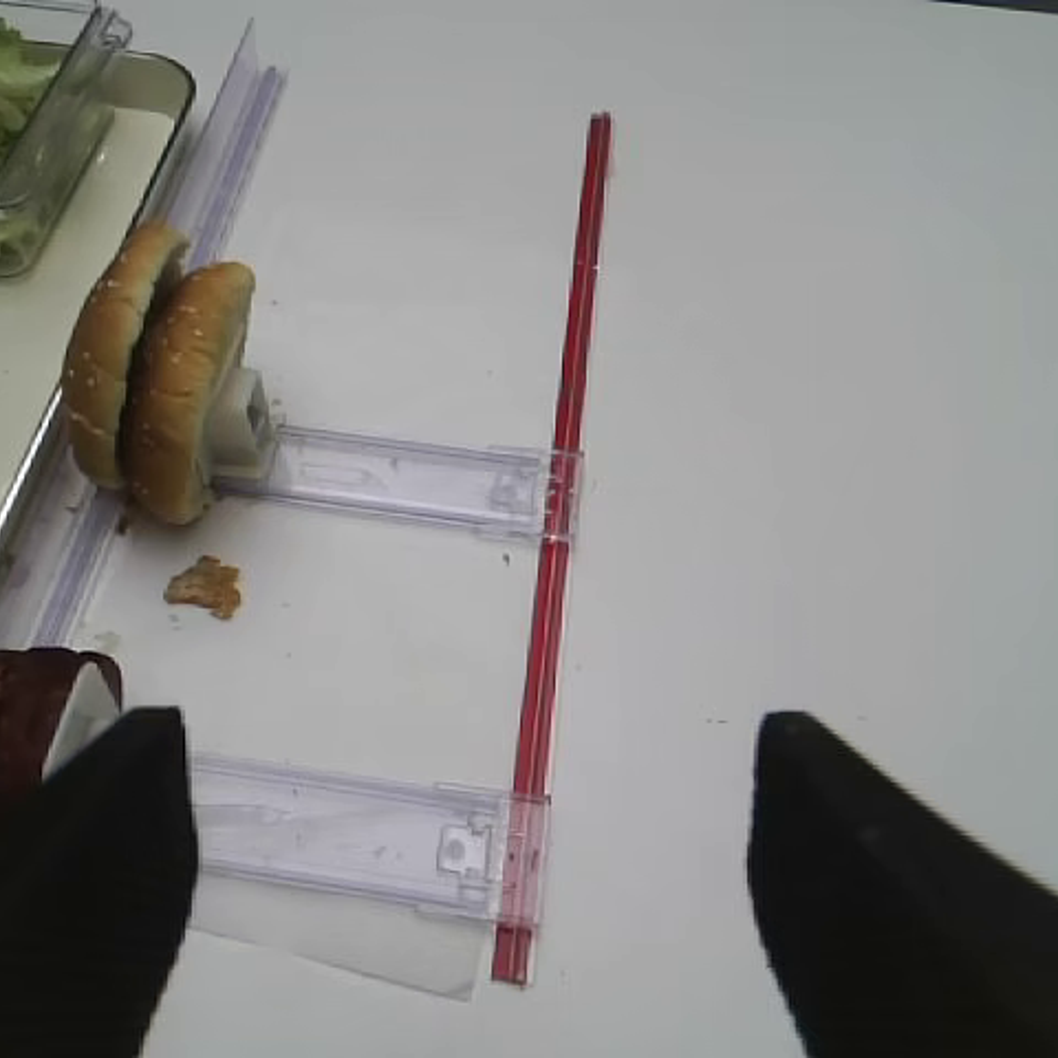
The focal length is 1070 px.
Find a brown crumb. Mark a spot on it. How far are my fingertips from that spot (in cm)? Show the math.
Where the fingertips would meet: at (471, 793), depth: about 11.9 cm
Brown crumb: at (206, 585), depth: about 37.4 cm
Ahead = object depth - fingertip depth = 37.4 - 11.9 = 25.5 cm
Right of the fingertips: about -9.3 cm
Down from the fingertips: about -0.2 cm
Total distance = sqrt(ahead^2 + right^2 + down^2) = sqrt(25.5^2 + (-9.3)^2 + (-0.2)^2) = 27.1 cm
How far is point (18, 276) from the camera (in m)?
0.451
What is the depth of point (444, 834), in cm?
33.0
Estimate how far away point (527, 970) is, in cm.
31.0
